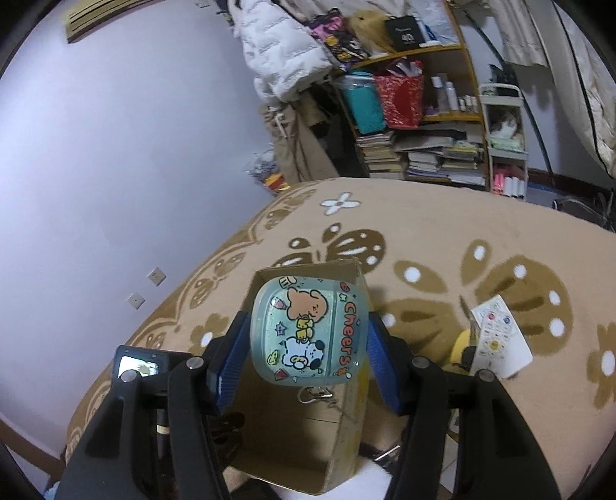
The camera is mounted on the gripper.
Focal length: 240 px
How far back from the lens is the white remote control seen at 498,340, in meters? The white remote control seen at 498,340 sits about 0.188 meters away.
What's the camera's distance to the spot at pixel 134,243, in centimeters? Depth: 108.1 centimeters.
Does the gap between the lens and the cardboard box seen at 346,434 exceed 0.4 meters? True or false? false
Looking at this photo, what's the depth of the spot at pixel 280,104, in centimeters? Its depth is about 104.1 centimeters.
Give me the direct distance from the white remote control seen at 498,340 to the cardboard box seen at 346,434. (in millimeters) About 191 millimeters.
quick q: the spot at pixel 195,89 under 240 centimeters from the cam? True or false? true
